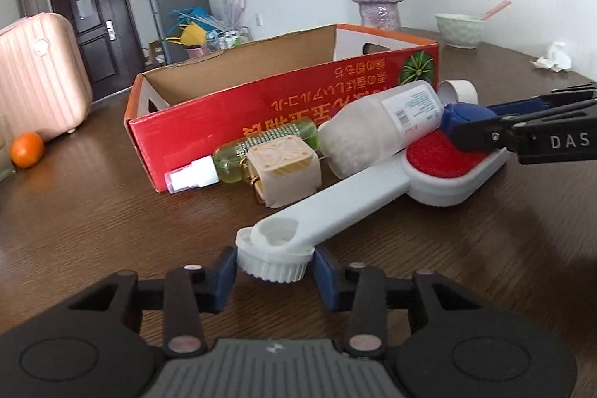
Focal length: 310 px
<question>Is the orange at <26, 151> less or more of a hazard to an arm working on the right side of the view than to one on the left?</question>
<answer>Less.</answer>
<question>If the two vertical halves of the frame changed places, would the part of the red cardboard box at <194, 106> be found to the right of the centre line?</question>
<answer>Yes.</answer>
<question>To push the orange at <26, 151> off the farther of the photo's left and right edges, which side of it do I poke, left or right?</question>
<answer>Left.</answer>
